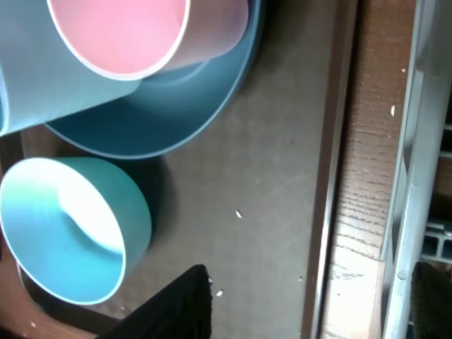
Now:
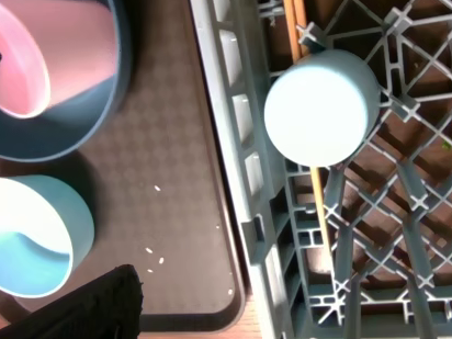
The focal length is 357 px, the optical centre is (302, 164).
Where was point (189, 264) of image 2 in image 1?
[251, 307]
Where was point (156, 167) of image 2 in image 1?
[245, 189]
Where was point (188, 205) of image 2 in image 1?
[271, 244]
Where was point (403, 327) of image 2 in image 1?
out of view
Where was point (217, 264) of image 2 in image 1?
[286, 318]
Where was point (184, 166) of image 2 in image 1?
[281, 199]
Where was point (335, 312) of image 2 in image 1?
out of view
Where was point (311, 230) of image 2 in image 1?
hidden
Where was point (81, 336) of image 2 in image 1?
on the gripper
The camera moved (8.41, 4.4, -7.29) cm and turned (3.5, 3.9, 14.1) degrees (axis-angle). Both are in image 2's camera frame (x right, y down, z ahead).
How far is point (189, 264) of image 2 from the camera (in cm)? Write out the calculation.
In image 1: (251, 307)
Lens distortion: small
Corrected for the turn = (251, 307) rotated by (-3.5, -3.9, -14.1) degrees = (265, 346)
Shift in y = 346 − 264 = 82 px
Pixels from centre = 346 − 164 = 182 px
Depth = (focal length × move down − pixels from centre × move ahead) ÷ shift = (357 × 4.4 − 182 × (-7.29)) ÷ 82 = (1570.8 − (-1326.78)) ÷ 82 = 2897.58 ÷ 82 = 35.3 cm
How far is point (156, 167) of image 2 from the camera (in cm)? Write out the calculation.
In image 1: (245, 189)
Lens distortion: small
Corrected for the turn = (245, 189) rotated by (-3.5, -3.9, -14.1) degrees = (230, 228)
Shift in x = 230 − 156 = 74 px
Pixels from centre = 230 − 302 = -72 px
Depth = (focal length × move right − pixels from centre × move ahead) ÷ shift = (357 × 8.41 − (-72) × (-7.29)) ÷ 74 = (3002.37 − 524.88) ÷ 74 = 2477.49 ÷ 74 = 33.5 cm
